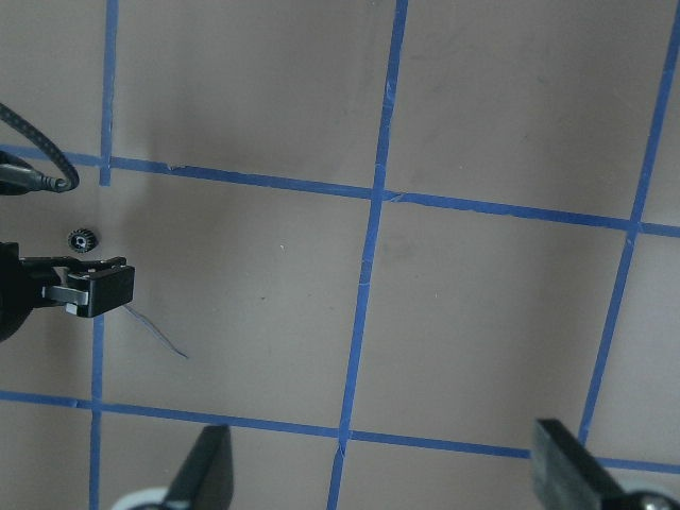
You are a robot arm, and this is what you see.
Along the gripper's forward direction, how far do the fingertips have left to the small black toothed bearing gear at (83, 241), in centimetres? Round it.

around 30 cm

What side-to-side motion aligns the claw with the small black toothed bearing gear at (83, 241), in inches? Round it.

10 in left

